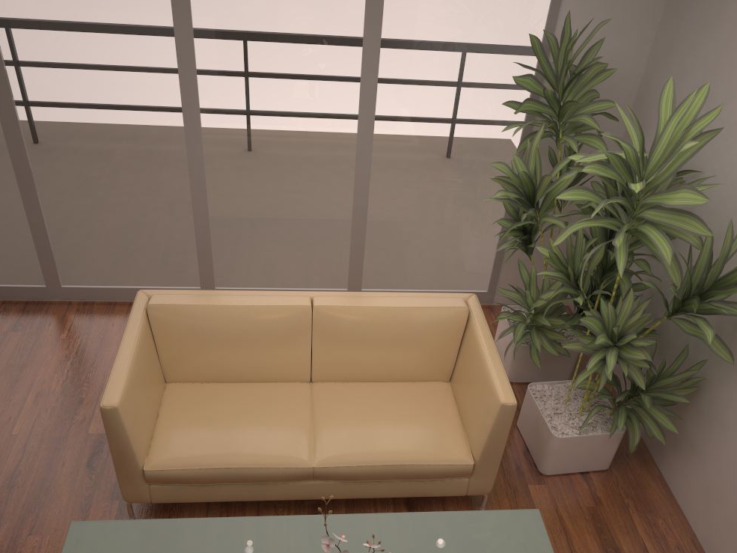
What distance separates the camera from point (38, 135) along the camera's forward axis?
3.92 m

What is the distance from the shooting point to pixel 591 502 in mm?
3405

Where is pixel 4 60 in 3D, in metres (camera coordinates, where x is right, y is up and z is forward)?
(-1.97, 1.16, 3.70)

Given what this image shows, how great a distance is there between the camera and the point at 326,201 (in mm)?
4313

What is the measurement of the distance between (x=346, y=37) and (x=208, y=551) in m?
2.77

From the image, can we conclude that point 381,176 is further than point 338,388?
Yes

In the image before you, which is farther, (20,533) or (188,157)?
(188,157)

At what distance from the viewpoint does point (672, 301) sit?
299 cm

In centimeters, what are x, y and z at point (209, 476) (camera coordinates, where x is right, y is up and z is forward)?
(-72, -91, 293)

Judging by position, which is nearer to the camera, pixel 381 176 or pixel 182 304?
pixel 182 304

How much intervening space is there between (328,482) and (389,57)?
237 cm

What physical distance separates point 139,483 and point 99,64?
2287 mm

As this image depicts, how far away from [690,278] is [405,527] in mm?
1557

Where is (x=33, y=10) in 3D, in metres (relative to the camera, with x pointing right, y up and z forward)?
(-1.74, 1.37, 3.58)

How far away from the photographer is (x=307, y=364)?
3414mm

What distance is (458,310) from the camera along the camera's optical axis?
3.37 metres

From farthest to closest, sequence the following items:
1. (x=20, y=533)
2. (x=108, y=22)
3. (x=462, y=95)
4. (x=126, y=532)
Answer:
1. (x=462, y=95)
2. (x=108, y=22)
3. (x=20, y=533)
4. (x=126, y=532)

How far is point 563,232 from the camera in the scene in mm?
2899

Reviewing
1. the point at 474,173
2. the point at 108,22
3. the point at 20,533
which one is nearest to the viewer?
the point at 20,533

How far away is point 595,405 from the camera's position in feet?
11.2

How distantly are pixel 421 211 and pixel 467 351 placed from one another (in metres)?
1.34

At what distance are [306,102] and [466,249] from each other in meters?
1.47

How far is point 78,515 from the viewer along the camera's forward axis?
312 cm
